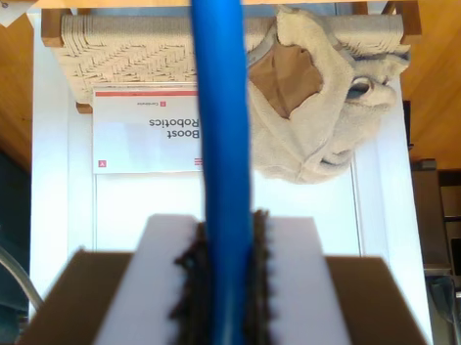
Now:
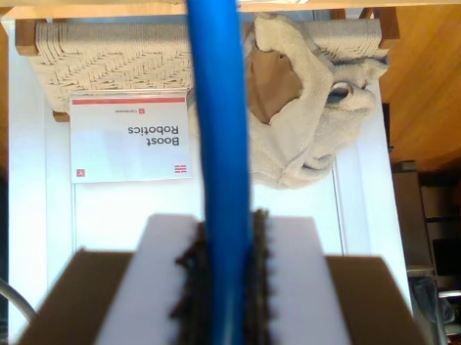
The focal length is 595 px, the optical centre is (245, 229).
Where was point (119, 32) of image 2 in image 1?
[143, 25]
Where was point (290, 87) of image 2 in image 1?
[310, 81]
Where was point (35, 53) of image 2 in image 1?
[60, 45]
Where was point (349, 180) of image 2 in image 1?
[368, 176]
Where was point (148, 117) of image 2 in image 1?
[169, 110]
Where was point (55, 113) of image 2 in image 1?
[78, 105]
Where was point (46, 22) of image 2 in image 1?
[71, 14]
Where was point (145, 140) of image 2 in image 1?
[166, 132]
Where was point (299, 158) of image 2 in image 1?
[318, 153]
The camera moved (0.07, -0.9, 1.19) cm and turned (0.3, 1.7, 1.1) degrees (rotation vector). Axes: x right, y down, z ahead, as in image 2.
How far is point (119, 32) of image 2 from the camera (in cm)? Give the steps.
Match in image 1: (143, 25)
Lens distortion: small
Corrected for the turn = (143, 25) rotated by (-0.3, -1.7, -1.1) degrees = (121, 30)
Disparity in x = 121 - 119 = 2 px, too small to triangulate
Depth ~ 132.6 cm
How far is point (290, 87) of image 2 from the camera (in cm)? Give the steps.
Match in image 1: (310, 81)
Lens distortion: small
Corrected for the turn = (310, 81) rotated by (-0.3, -1.7, -1.1) degrees = (289, 84)
Disparity in y = 84 - 87 = -3 px, too small to triangulate
Depth ~ 144.5 cm
